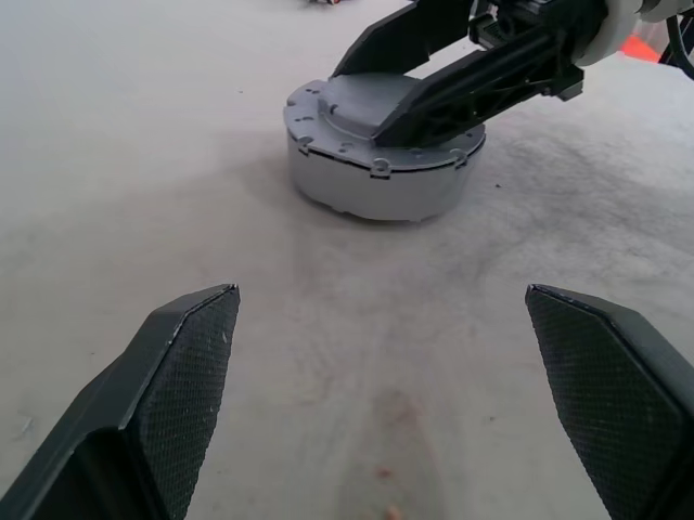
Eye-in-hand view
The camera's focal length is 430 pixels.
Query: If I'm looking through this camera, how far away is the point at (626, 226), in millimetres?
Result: 215
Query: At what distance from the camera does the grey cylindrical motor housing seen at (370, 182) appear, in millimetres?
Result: 174
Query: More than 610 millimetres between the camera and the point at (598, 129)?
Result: No
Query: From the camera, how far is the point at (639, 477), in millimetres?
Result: 64
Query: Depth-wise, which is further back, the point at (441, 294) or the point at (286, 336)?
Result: point at (441, 294)
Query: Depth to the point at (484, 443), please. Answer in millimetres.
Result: 126
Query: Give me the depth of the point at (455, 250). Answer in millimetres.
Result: 191
